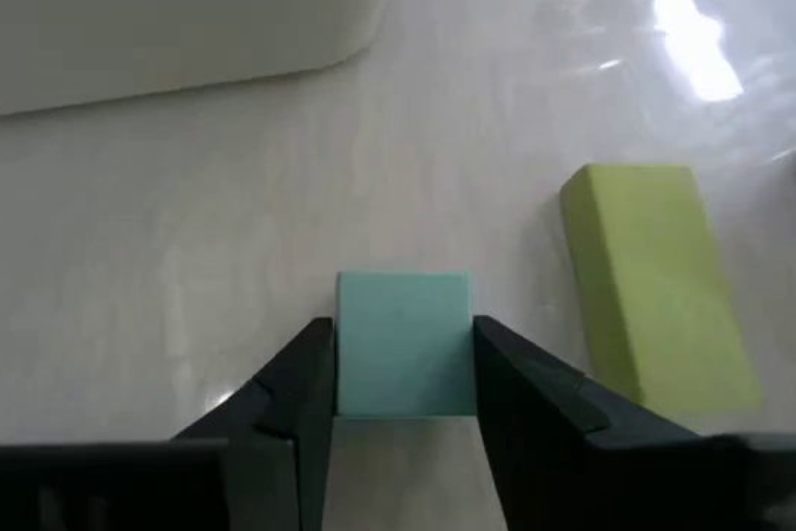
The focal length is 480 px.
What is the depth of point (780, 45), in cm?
16.8
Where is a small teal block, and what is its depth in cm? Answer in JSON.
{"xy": [401, 363], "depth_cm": 9.5}
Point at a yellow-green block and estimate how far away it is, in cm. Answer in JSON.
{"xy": [656, 281], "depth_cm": 11.4}
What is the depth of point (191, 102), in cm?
13.6
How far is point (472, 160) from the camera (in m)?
0.14
